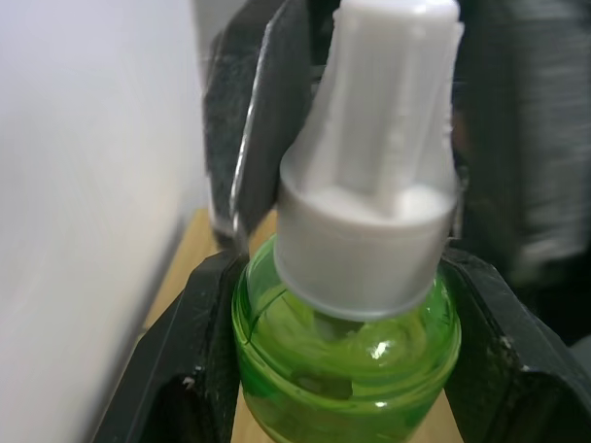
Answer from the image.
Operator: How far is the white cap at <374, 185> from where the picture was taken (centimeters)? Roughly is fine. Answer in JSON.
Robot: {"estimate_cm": 5}
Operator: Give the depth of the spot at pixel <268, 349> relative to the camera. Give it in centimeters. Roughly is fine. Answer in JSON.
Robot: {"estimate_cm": 6}
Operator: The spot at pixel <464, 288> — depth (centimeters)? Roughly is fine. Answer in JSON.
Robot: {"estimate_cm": 7}
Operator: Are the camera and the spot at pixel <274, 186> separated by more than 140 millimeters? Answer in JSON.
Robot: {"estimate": false}
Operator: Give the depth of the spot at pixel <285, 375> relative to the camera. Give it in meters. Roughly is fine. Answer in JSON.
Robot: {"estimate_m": 0.06}
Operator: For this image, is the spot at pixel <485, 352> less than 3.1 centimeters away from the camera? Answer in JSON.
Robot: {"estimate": false}
